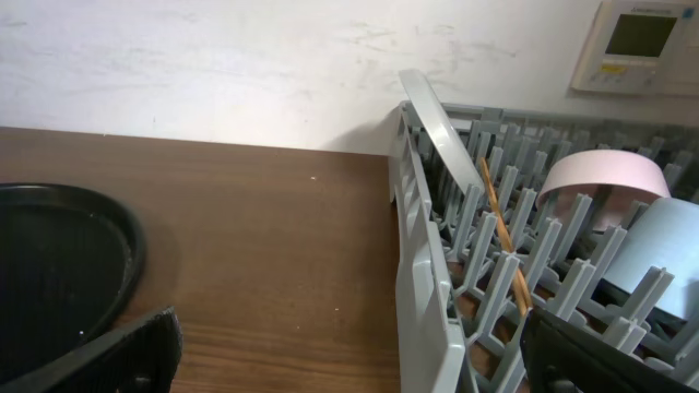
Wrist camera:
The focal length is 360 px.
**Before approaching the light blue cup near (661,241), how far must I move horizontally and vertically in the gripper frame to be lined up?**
You'd move 25.1 centimetres right and 7.9 centimetres down.

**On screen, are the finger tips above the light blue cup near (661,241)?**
No.

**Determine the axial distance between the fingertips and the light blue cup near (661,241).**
I'd say 17.0 centimetres.

